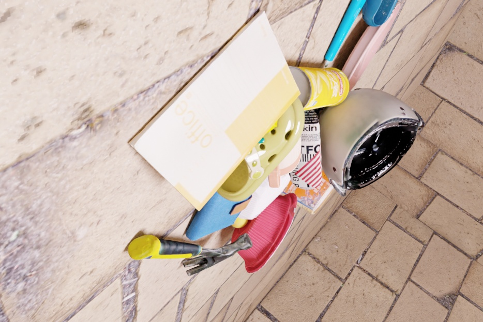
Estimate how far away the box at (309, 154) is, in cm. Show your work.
Edges: (305, 110), (309, 189)
Real size ≈ 14.6 cm
Size in pixels = √((309 - 305)² + (189 - 110)²) = 79 px
Focal length ≈ 470 px
Distance from the camera = focal length · real size / size in pixels = 470 · 14.6 / 79 = 86.9 cm
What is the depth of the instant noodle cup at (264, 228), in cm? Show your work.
Edges: (232, 241), (295, 194)
Real size ≈ 16.7 cm
Size in pixels = √((295 - 232)² + (241 - 194)²) = 79 px
Distance from the camera = focal length · real size / size in pixels = 470 · 16.7 / 79 = 99.4 cm
